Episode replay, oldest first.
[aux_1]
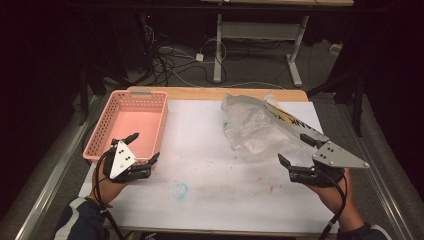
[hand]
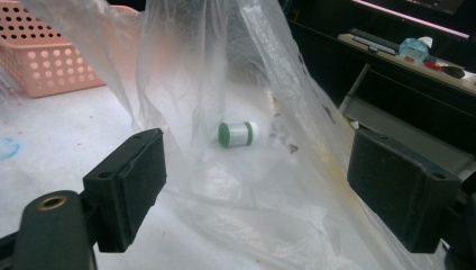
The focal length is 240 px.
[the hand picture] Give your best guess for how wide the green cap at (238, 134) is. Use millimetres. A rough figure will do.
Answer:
35
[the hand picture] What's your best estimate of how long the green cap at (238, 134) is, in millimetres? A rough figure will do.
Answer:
61
